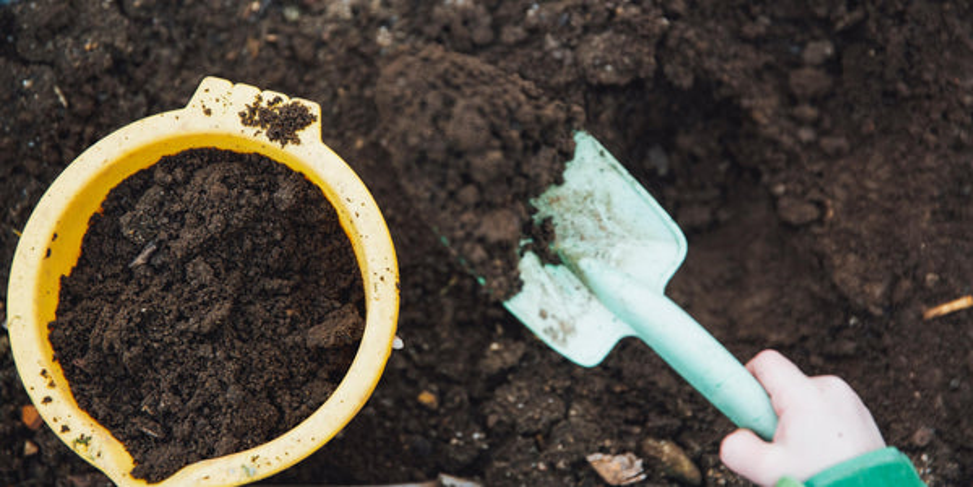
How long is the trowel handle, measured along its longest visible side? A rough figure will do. It measures roughly 110 mm.
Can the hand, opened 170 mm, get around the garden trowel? Yep.
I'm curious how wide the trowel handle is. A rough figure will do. The trowel handle: about 22 mm.
